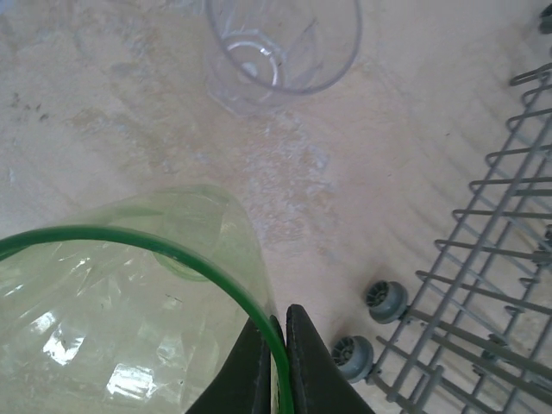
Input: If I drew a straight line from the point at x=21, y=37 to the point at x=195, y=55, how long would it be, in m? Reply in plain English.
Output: Just about 0.107 metres.
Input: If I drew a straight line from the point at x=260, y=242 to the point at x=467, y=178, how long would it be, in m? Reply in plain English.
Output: Just about 0.214 metres.
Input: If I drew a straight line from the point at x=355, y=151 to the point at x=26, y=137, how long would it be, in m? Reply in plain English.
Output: Just about 0.237 metres.
